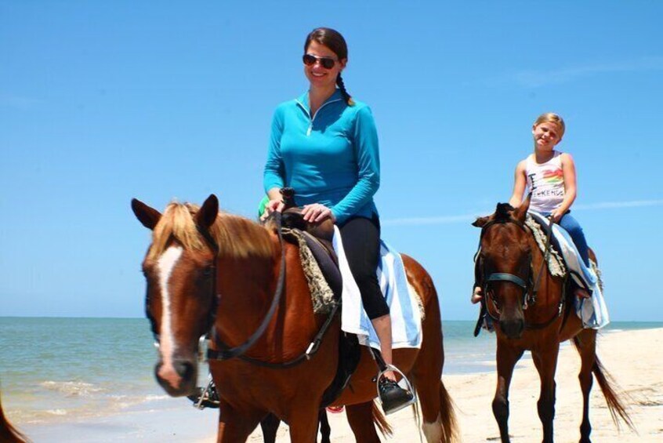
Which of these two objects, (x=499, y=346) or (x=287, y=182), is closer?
(x=287, y=182)

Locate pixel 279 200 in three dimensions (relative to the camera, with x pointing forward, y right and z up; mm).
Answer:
(4555, -296, 120)

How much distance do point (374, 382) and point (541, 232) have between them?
3.20 meters

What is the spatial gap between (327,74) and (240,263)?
1431 millimetres

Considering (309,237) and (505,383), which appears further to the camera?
(505,383)

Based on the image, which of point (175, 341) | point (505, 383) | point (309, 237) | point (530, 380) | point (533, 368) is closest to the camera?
point (175, 341)

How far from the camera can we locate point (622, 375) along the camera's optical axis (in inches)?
589

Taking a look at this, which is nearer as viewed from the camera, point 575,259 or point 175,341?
point 175,341

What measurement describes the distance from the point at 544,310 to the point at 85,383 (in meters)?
13.0

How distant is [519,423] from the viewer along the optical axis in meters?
9.31

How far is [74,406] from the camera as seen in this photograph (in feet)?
45.2

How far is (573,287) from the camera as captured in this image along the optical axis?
25.3ft

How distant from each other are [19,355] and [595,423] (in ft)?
72.7

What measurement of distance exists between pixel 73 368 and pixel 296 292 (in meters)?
18.9

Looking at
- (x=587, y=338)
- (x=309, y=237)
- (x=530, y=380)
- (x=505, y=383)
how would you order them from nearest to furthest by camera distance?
(x=309, y=237) → (x=505, y=383) → (x=587, y=338) → (x=530, y=380)

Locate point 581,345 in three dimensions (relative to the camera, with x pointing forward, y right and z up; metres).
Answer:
(8.88, 2.76, -1.37)

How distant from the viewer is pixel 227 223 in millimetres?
3758

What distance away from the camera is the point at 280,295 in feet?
13.3

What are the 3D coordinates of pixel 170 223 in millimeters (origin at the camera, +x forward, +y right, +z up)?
(3340, -671, -10)

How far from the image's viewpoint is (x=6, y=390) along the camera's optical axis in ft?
52.6

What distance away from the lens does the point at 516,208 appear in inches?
281

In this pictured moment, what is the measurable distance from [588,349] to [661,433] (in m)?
1.28

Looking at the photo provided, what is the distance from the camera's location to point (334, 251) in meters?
4.48
